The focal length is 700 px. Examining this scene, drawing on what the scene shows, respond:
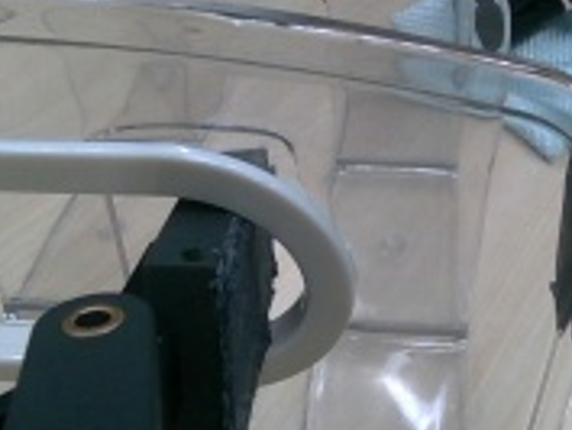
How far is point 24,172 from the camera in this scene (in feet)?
0.283

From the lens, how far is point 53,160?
0.085m

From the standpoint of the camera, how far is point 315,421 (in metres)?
0.201

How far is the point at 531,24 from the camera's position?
29.8 cm

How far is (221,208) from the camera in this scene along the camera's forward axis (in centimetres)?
8.6

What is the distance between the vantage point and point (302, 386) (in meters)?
0.209

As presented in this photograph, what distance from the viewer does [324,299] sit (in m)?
0.094

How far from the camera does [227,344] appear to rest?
77 millimetres

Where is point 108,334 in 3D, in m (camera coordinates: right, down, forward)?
(-0.016, 0.011, 0.069)

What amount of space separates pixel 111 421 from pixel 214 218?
3.1 centimetres

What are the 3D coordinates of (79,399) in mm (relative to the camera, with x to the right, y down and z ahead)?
(-17, 15, 61)

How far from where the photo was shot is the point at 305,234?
8.8cm

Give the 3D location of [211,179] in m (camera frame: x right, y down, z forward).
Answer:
(-0.009, -0.004, 0.084)
